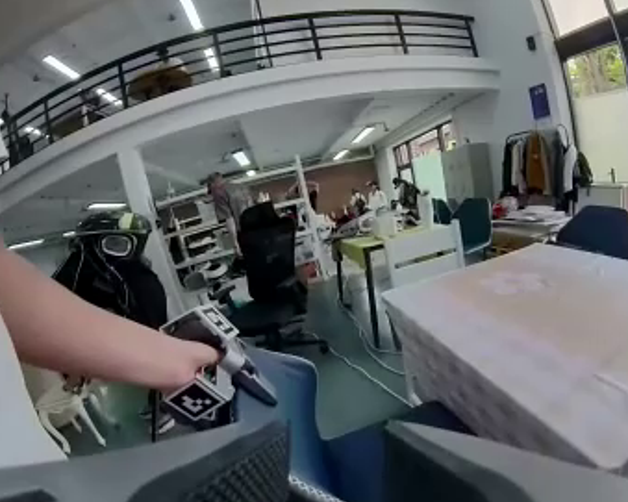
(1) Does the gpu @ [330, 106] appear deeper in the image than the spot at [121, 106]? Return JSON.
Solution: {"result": null}
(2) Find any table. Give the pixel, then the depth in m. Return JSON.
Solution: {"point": [586, 328], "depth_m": 0.4}
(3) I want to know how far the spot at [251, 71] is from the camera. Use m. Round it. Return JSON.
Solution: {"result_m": 3.1}
